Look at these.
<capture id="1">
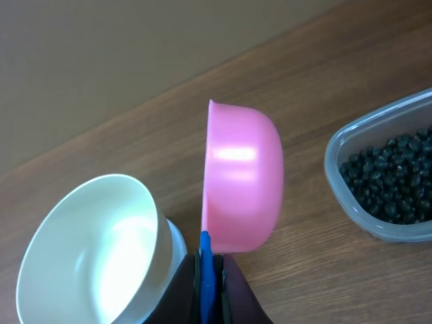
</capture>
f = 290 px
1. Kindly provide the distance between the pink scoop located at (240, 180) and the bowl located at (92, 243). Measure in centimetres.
roughly 31.1cm
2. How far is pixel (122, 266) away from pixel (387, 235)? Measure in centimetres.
roughly 26.6cm
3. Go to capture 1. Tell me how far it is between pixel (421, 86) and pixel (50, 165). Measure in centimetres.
roughly 62.5cm
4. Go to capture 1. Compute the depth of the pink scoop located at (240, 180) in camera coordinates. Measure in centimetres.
roughly 10.0cm
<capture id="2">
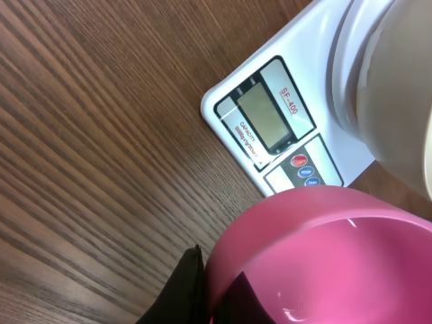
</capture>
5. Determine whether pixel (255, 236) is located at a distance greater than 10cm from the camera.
no
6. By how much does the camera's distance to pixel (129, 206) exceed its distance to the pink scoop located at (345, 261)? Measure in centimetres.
roughly 11.5cm
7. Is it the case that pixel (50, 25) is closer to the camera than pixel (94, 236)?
yes
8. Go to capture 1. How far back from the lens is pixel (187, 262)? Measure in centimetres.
roughly 8.4cm
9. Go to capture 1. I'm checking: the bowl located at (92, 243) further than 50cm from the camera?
no
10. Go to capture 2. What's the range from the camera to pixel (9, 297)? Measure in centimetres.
roughly 19.9cm
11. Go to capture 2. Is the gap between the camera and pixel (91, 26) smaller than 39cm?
yes
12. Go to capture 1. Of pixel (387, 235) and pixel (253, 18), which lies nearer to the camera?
pixel (387, 235)
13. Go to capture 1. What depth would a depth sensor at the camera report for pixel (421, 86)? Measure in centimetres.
roughly 35.3cm
